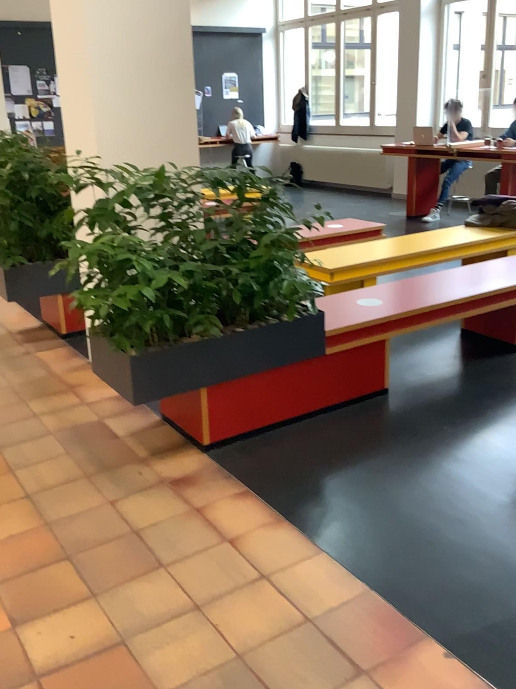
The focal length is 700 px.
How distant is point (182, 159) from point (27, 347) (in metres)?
1.62

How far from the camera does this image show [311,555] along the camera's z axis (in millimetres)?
2443

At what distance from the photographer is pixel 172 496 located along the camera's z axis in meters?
2.83

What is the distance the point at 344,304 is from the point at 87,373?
150 centimetres

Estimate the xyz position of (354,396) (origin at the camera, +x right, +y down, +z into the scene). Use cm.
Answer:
(50, 27, 365)

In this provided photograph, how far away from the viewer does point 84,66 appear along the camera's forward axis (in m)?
3.55

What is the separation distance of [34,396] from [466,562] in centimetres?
239

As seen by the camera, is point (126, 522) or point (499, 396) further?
point (499, 396)

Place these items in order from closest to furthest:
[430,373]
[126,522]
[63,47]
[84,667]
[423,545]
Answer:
1. [84,667]
2. [423,545]
3. [126,522]
4. [63,47]
5. [430,373]

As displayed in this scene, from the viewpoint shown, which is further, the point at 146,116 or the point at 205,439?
the point at 146,116

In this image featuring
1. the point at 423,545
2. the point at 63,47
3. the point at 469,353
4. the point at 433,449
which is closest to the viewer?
the point at 423,545

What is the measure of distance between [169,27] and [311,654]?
9.83 ft

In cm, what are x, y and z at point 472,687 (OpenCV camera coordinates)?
(57, 91, 190)

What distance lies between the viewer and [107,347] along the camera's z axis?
9.60 feet

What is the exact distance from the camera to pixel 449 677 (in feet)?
6.35

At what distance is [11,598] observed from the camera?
7.48 ft

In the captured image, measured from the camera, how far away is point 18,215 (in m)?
4.48

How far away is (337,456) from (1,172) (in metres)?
2.83

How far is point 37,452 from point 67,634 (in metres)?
1.22

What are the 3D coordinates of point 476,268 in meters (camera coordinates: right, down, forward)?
(1.40, -0.49, 4.49)

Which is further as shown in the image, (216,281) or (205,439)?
(205,439)

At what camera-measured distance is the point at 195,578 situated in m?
2.35

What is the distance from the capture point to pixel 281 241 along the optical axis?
309cm
